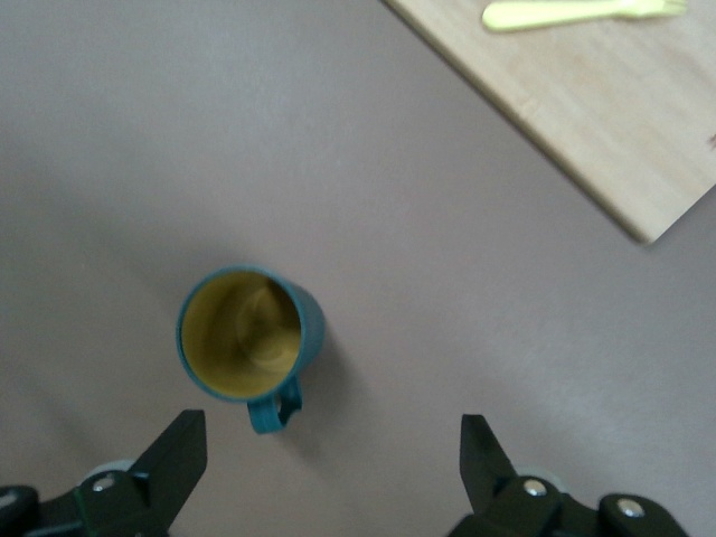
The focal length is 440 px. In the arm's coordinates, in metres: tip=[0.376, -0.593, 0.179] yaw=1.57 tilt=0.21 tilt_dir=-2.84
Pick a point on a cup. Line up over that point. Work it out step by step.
Cup: at (250, 327)
Where the gripper would land: (364, 375)
Offset right in the picture ≈ -0.094 m
Offset up in the picture ≈ 0.041 m
Picture right, in the arm's axes = (cos(yaw), sin(yaw)) = (cos(1.57), sin(1.57)) = (0.001, 1.000)
Picture up, in the arm's axes = (-sin(yaw), cos(yaw)) = (-1.000, 0.001)
Move = offset right * picture right + offset up * picture up = -0.094 * (0.001, 1.000) + 0.041 * (-1.000, 0.001) = (-0.041, -0.094) m
New position = tip + move = (0.376, -0.593) + (-0.041, -0.094) = (0.335, -0.687) m
Distance to move = sqrt((-0.041)^2 + (-0.094)^2) = 0.103 m
Lined up before moving (within 0.02 m)? 0.103 >= 0.02, so no
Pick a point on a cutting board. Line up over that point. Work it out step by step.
Cutting board: at (612, 95)
Where the gripper would land: (364, 375)
Offset right in the picture ≈ 0.203 m
Offset up in the picture ≈ 0.219 m
Picture right, in the arm's axes = (cos(yaw), sin(yaw)) = (cos(1.57), sin(1.57)) = (0.001, 1.000)
Picture up, in the arm's axes = (-sin(yaw), cos(yaw)) = (-1.000, 0.001)
Move = offset right * picture right + offset up * picture up = 0.203 * (0.001, 1.000) + 0.219 * (-1.000, 0.001) = (-0.219, 0.203) m
New position = tip + move = (0.376, -0.593) + (-0.219, 0.203) = (0.157, -0.390) m
Distance to move = sqrt((-0.219)^2 + 0.203^2) = 0.299 m
Lined up before moving (within 0.02 m)? 0.299 >= 0.02, so no
